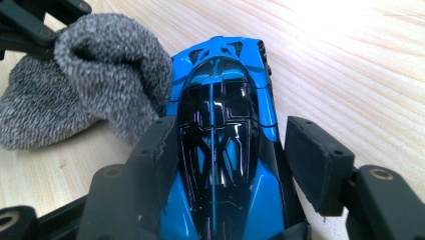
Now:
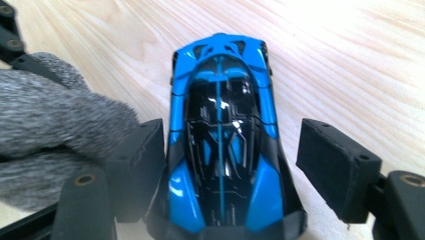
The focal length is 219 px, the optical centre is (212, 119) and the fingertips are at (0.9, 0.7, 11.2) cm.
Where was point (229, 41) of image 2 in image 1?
[226, 43]
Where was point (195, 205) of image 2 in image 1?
[188, 217]
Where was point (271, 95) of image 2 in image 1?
[270, 95]
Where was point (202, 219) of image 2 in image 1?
[195, 234]
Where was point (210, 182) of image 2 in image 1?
[204, 192]
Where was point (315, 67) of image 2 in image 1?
[320, 69]
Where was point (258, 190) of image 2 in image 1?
[255, 199]
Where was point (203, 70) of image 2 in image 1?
[199, 74]
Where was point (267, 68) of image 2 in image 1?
[265, 68]
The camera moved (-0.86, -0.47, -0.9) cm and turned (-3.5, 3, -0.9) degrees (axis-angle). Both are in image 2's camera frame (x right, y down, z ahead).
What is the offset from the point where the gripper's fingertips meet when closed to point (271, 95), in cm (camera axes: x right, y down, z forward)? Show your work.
Match in image 1: (270, 95)
Lens distortion: small
Corrected for the turn = (270, 95) rotated by (3.5, -3, 0.9) degrees = (259, 83)
Parallax in x = 259 − 271 = -12 px
Pixels from centre = 259 − 212 = 47 px
Depth = (focal length × move right − pixels from centre × move ahead) / parallax = (219 × (-0.86) − 47 × (-0.9)) / (-12) = (-188.34 − (-42.3)) / (-12) = -146.04 / (-12) = 12.2 cm
Right of the camera = (x − centre x) × depth / focal length = (271 − 212) × 12.2 / 219 = 3.3 cm
Down from the camera = (y − centre y) × depth / focal length = (95 − 119) × 12.2 / 219 = -1.3 cm
From the fingertips = (right, down, depth) − fingertips = (3.3, -1.3, 12.2) − (0.9, 0.7, 11.2) = (2.4, -2.0, 1.0) cm
If I closed now, would that point be between the fingertips? no
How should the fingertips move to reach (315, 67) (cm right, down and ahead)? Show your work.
Match in image 1: (320, 69)
Lens distortion: small
Corrected for the turn = (320, 69) rotated by (3.5, -3, 0.9) degrees = (308, 58)
Parallax in y = 58 − 67 = -9 px, too small to triangulate
Depth ≈ 16.1 cm
Right of the camera = (x − centre x) × depth / focal length = (315 − 212) × 16.1 / 219 = 7.6 cm
Down from the camera = (y − centre y) × depth / focal length = (67 − 119) × 16.1 / 219 = -3.8 cm
From the fingertips = (right, down, depth) − fingertips = (7.6, -3.8, 16.1) − (0.9, 0.7, 11.2) = (6.7, -4.5, 4.9) cm
If I closed now, would that point be between the fingertips? no
